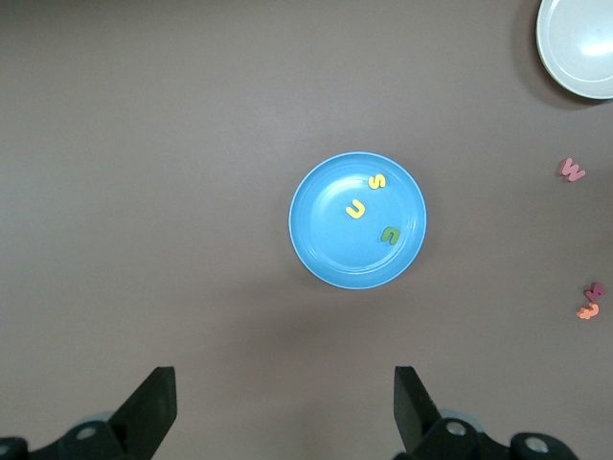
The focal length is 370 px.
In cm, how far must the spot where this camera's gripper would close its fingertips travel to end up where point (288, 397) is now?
46.8

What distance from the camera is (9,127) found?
1.749 ft

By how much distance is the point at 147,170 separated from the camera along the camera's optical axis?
1.778 ft

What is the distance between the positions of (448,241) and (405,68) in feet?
0.849

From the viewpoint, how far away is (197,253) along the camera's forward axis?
559 millimetres

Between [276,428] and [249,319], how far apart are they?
0.616ft

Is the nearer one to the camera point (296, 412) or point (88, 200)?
point (88, 200)

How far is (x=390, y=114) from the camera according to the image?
534 mm

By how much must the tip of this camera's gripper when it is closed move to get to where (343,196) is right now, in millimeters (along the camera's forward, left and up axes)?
(378, -60, 116)

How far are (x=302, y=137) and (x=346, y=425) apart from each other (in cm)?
45.6

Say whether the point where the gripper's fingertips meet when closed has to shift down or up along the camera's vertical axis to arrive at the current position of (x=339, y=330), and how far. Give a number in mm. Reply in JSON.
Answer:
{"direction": "down", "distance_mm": 86}

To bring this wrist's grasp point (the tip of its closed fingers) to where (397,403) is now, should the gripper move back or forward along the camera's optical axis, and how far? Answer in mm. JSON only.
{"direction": "back", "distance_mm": 23}

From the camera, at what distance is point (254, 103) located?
530 millimetres

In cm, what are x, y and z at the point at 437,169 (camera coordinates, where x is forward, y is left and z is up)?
(54.5, -18.8, 9.6)

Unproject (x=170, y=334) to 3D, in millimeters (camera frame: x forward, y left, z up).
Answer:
(575, 217, -157)

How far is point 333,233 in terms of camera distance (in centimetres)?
54.9

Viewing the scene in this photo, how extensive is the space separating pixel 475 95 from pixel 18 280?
0.736m

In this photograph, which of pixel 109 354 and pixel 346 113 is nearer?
pixel 346 113

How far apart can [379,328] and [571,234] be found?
32.3 centimetres

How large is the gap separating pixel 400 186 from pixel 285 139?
180mm

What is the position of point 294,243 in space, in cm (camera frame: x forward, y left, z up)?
(52.9, 2.1, -1.4)

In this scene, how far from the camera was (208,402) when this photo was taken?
23.20 inches

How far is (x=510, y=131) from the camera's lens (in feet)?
1.766

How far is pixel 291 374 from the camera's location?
584mm
